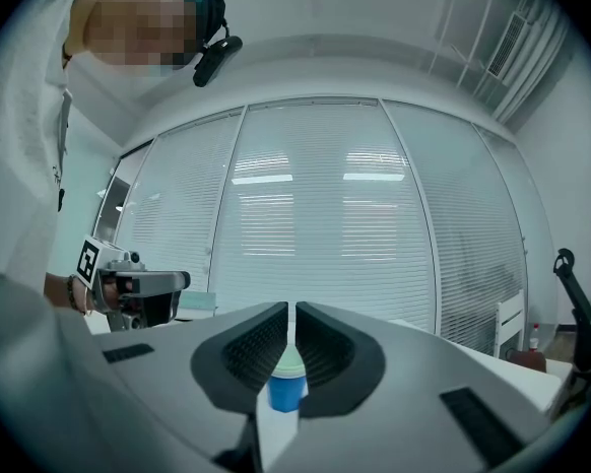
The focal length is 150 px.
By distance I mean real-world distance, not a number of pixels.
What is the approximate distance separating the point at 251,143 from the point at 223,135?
28.7 centimetres

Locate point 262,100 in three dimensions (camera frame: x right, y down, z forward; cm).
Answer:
(-26.5, -110.1, 96.4)

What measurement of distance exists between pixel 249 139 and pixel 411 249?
1144mm

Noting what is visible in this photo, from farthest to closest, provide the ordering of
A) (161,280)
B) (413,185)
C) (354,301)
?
(413,185), (354,301), (161,280)

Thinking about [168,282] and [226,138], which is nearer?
[168,282]

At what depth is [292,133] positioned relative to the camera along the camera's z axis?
859mm

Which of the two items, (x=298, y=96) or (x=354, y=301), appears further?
(x=298, y=96)

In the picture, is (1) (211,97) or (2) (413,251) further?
(1) (211,97)

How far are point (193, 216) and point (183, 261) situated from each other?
0.857 ft

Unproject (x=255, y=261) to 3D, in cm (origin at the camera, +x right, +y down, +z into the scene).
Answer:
(-18.4, 11.6, 68.8)

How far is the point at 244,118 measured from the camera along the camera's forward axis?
0.952 meters

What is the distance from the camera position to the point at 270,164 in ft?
2.662

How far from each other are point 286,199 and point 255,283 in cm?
43.0

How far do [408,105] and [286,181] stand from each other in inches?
50.74

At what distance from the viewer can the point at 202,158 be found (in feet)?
2.935

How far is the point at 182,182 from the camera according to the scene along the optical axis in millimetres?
865

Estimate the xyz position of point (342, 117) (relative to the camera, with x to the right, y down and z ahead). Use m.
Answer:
(0.336, -0.822, 0.864)

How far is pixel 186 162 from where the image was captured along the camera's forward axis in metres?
0.910

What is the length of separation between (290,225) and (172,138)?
148.0cm

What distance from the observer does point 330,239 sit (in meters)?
0.679

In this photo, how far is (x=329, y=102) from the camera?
926 millimetres

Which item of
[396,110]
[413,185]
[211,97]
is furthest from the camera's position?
[211,97]

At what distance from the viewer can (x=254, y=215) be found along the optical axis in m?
0.744
